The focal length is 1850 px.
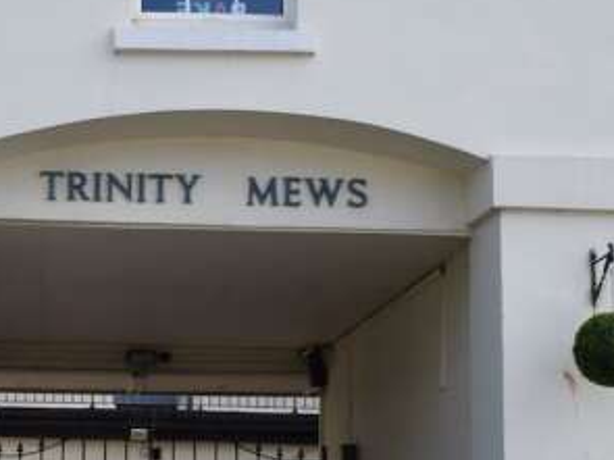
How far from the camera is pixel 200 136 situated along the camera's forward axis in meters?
9.88

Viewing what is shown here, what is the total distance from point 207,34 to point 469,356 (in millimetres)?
2387

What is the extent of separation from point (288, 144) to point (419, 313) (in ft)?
8.06

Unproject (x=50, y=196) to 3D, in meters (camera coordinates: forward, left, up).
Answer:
(9.83, 1.37, 0.18)

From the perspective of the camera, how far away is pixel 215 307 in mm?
13610

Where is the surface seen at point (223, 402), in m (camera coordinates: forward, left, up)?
(27.10, 1.22, -2.54)

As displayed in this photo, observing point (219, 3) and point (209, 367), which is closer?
point (219, 3)

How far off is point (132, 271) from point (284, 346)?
4.72 m

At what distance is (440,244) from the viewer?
1062cm

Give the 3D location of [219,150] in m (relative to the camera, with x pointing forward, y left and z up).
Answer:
(9.94, 0.47, 0.43)

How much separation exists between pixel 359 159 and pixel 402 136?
19.0 inches

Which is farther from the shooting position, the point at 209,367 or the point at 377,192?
the point at 209,367

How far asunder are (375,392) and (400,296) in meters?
1.31

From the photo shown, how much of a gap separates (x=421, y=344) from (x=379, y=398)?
1669mm

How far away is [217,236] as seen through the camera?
10394 mm

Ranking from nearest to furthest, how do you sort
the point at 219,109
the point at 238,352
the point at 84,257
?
the point at 219,109
the point at 84,257
the point at 238,352

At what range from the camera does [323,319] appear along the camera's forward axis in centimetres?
1433

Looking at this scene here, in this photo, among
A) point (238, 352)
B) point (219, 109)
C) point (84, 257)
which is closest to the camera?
point (219, 109)

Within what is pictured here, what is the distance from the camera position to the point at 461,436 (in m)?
10.6

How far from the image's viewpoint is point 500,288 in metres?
9.53

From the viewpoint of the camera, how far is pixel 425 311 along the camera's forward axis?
38.9ft

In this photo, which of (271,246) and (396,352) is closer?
(271,246)

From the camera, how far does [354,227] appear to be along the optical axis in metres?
10.0
